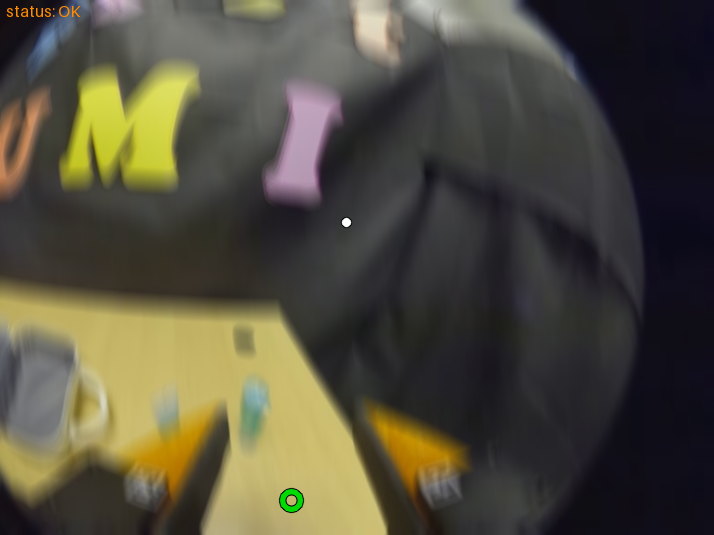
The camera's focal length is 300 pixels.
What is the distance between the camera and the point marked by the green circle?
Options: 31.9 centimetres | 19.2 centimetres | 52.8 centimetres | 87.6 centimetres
31.9 centimetres
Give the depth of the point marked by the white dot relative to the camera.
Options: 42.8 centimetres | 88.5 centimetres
88.5 centimetres
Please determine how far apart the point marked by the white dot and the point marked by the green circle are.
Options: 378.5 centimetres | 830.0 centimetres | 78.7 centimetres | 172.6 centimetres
78.7 centimetres
